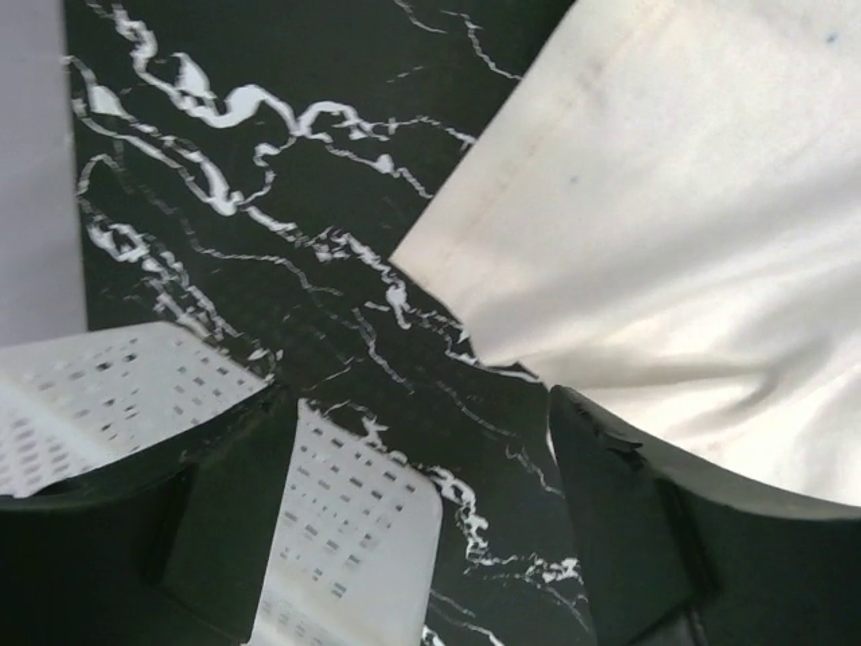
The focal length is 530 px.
Operator: How much further along its pointing direction must the tool tip go to reach the level of the cream cloth at column 643, row 236? A rough figure will do.
Robot: 6 cm
Operator: Estimate how far the cream cloth at column 643, row 236 sits to the left or right of the gripper tips. A rough figure will do.
Robot: 7 cm to the right
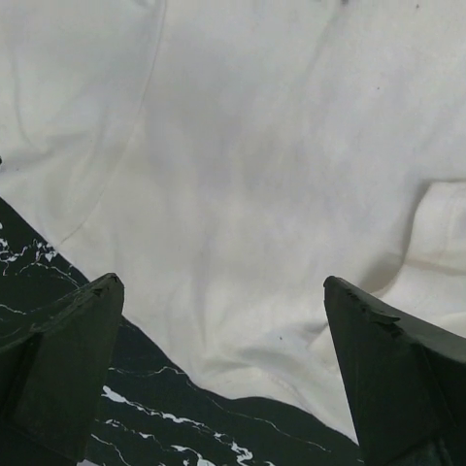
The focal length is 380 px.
Operator: How much further along its pointing direction must the tool tip go to reach the level of the cloth at column 231, row 154? A rough figure will do.
Robot: 9 cm
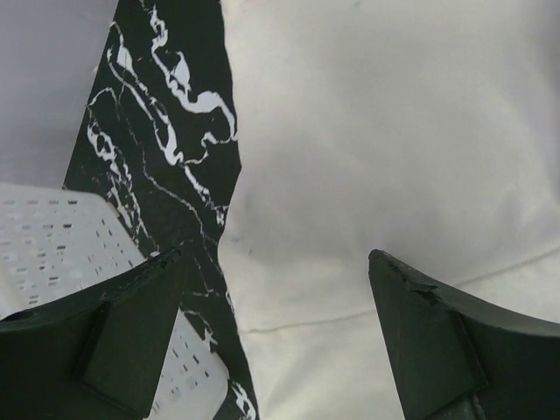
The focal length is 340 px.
Operator: How much further along its pointing direction must the tool tip go to reach the level of the cloth at column 399, row 127? A rough figure will do.
Robot: 4 cm
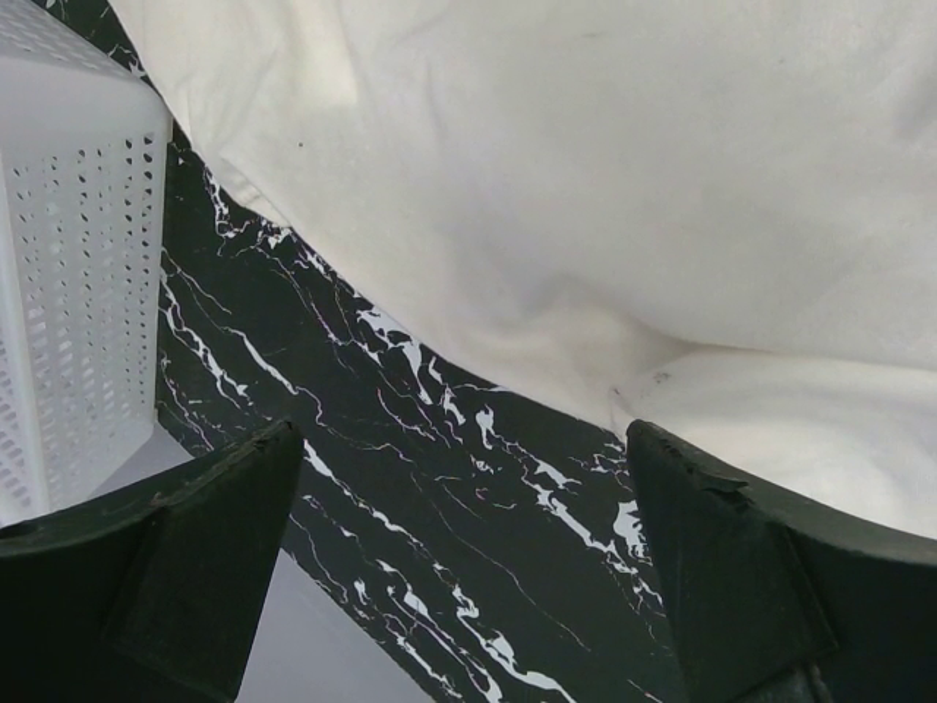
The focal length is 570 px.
Operator: How much further along its pointing direction must the tool tip go to reach the level of the cloth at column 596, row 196? A rough figure will do.
Robot: 8 cm
